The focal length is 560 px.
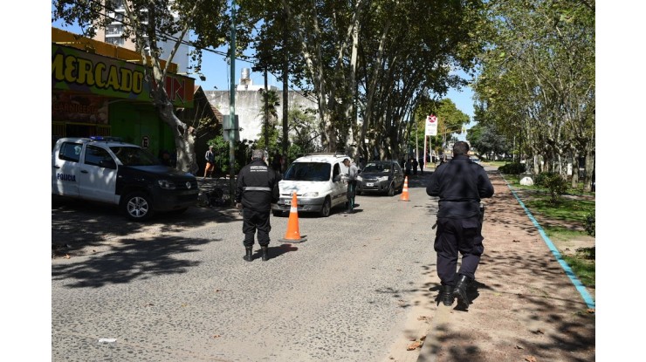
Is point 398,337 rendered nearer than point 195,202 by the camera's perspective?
Yes

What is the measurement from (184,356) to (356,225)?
9.51m

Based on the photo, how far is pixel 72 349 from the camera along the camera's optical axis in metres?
5.00

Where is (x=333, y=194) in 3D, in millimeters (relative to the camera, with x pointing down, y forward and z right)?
(387, 16562, 297)

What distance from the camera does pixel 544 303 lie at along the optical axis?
667 cm

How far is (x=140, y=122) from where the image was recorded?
90.5 feet

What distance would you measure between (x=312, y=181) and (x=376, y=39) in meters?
19.5

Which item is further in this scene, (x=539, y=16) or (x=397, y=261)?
(x=539, y=16)

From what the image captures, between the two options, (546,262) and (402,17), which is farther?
(402,17)

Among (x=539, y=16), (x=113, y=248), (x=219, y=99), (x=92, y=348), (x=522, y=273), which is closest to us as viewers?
(x=92, y=348)

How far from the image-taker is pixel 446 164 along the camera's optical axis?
665 centimetres

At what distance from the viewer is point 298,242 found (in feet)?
37.0

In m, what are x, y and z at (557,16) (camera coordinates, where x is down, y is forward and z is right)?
(-3.65, 12.39, 5.18)

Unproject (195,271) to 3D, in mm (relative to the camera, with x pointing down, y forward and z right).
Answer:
(1353, 8352, -1907)

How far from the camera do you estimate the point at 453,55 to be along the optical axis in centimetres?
3562

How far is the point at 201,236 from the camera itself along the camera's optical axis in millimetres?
11883

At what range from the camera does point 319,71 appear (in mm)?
24516

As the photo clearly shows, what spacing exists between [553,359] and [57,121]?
2125 cm

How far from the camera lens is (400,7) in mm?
26062

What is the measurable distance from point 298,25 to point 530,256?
17022 millimetres

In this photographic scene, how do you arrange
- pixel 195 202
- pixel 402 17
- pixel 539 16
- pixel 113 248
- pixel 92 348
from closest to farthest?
pixel 92 348, pixel 113 248, pixel 195 202, pixel 539 16, pixel 402 17

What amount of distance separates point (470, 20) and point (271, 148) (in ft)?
61.0

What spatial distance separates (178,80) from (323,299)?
73.3 feet
